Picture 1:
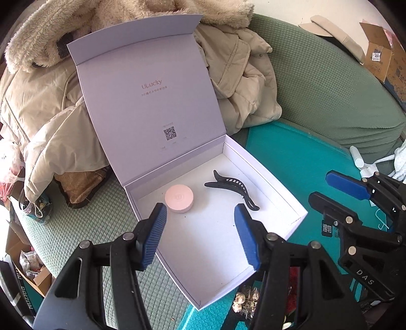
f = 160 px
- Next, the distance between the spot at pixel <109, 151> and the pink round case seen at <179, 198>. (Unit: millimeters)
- Approximately 143 millimeters.
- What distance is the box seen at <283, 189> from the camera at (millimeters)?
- Approximately 243 millimeters.
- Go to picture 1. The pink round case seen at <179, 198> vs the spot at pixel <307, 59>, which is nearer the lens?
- The pink round case seen at <179, 198>.
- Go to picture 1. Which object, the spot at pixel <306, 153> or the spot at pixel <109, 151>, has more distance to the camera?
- The spot at pixel <306, 153>.
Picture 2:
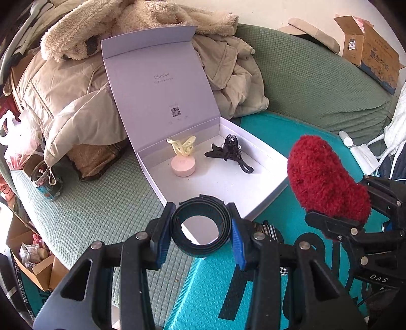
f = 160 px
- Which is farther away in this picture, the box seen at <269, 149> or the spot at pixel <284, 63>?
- The spot at pixel <284, 63>.
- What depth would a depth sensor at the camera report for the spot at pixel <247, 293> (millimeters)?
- Approximately 166 millimeters.
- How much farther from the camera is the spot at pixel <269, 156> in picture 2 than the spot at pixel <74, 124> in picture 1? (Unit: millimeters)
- 130 millimeters.
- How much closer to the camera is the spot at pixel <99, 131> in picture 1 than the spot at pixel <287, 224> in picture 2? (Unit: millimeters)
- 41 millimeters.
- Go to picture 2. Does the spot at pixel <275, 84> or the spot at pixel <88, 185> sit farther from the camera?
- The spot at pixel <275, 84>.
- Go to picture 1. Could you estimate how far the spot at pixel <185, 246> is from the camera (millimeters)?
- Approximately 235 millimeters.
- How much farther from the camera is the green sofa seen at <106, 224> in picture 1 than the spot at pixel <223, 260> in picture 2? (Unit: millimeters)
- 44 millimeters.
